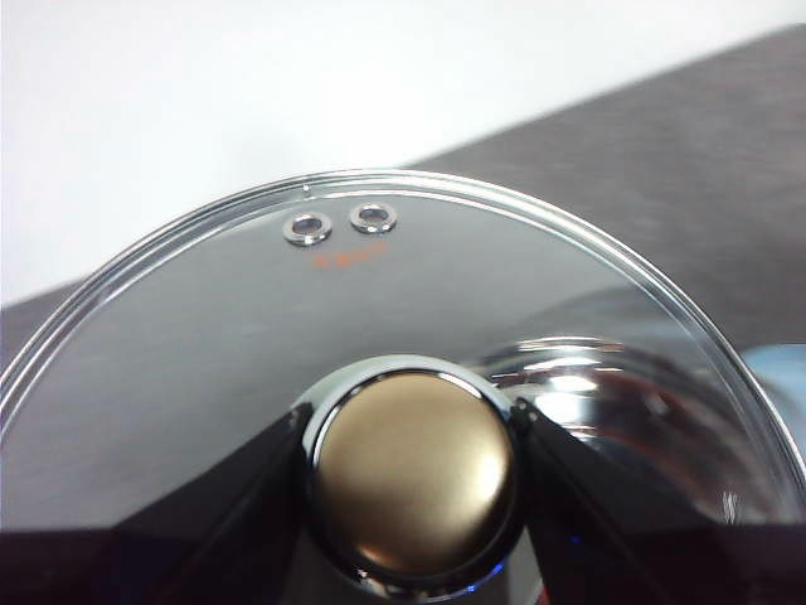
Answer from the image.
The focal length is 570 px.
Query: How much is the width of the round knob, in millimeters?
Result: 37
Query: What's the range from the camera to the round knob, in millimeters?
Result: 105
